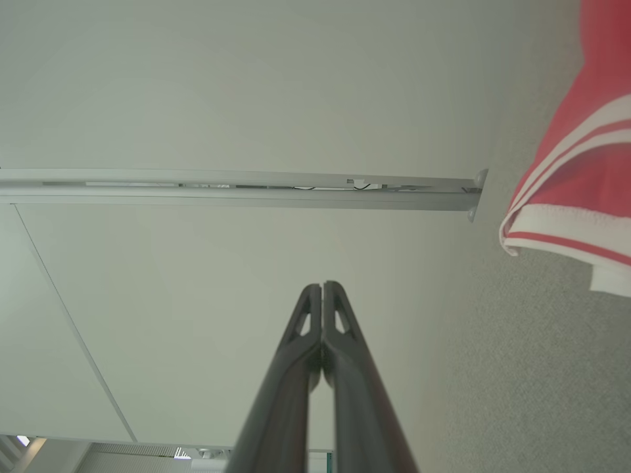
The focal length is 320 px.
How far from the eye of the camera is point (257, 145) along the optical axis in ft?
2.179

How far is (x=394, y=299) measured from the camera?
803mm

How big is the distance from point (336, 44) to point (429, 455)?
2.236ft

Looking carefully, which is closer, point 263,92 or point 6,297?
point 263,92

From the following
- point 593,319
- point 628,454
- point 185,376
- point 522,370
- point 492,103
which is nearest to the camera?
point 628,454

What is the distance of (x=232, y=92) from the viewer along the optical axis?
62.2 cm

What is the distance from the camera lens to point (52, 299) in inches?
34.04

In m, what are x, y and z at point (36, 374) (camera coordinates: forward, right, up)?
(1.007, -0.910, -0.447)

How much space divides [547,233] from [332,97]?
0.536 metres

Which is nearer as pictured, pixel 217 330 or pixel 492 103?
pixel 492 103

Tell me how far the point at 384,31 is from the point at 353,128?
6.31 inches

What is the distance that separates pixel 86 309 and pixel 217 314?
0.370 metres

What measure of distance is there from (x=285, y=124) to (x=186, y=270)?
1.408 feet

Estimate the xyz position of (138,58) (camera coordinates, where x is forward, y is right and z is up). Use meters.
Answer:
(0.598, -0.316, 0.318)

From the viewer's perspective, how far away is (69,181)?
72.1cm

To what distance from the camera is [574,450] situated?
7.28 inches

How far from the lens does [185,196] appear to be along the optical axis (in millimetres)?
706

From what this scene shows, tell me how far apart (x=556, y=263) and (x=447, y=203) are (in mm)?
490

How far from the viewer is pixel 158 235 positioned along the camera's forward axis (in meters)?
0.766

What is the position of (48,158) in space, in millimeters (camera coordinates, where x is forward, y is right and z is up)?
(701, -571, 167)

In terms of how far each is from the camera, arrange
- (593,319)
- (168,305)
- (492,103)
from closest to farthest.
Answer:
(593,319)
(492,103)
(168,305)

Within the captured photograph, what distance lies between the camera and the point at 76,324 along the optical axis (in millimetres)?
909

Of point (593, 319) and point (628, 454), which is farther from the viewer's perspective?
point (593, 319)
